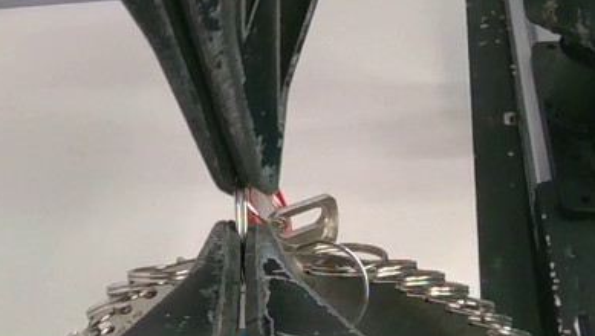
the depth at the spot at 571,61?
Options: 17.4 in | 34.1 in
17.4 in
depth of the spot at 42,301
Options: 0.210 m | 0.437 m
0.437 m
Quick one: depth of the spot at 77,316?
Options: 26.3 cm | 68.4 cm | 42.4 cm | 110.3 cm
42.4 cm
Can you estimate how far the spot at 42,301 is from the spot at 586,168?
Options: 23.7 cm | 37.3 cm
37.3 cm
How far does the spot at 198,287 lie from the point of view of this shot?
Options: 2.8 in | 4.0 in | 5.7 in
4.0 in
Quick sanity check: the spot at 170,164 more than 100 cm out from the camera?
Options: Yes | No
No
